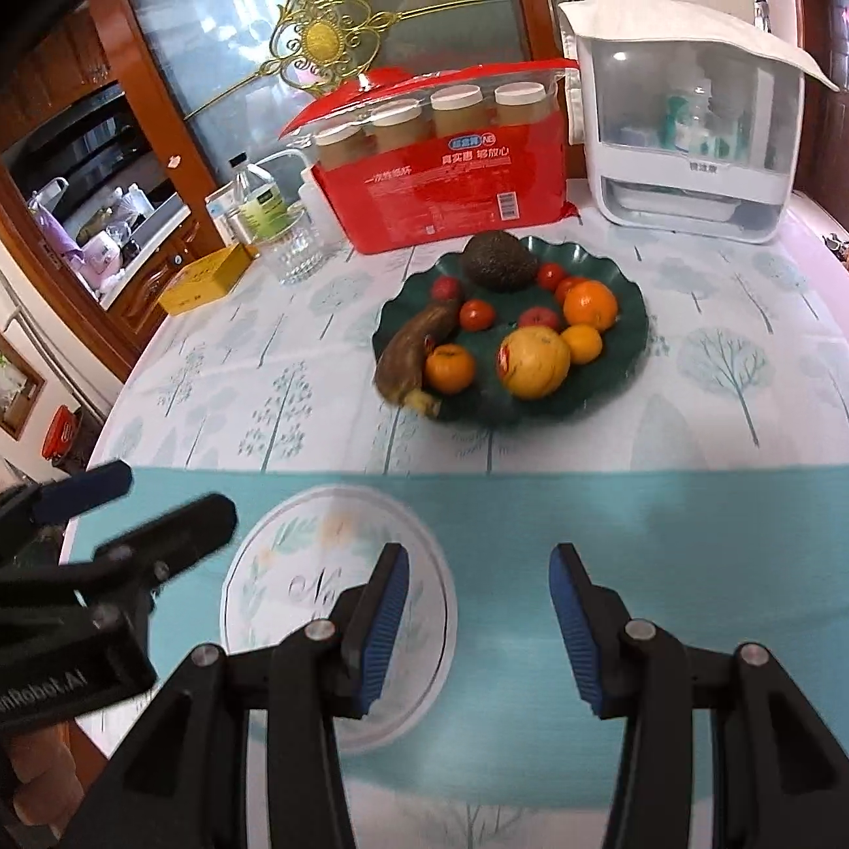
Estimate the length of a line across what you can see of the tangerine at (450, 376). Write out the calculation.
Physical size ≈ 4.1 cm
Edge pixels: (450, 343), (450, 395)
Apparent size = 395 - 343 = 52 px
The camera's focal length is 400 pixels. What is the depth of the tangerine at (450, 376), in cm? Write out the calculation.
Depth = focal length * physical size / apparent size = 400 * 4.1 / 52 = 31.5 cm
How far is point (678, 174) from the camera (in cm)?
31.6
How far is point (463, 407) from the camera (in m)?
0.304
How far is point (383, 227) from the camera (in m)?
0.435
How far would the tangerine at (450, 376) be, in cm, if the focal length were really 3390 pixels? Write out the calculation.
Depth = focal length * physical size / apparent size = 3390 * 4.1 / 52 = 267.3 cm
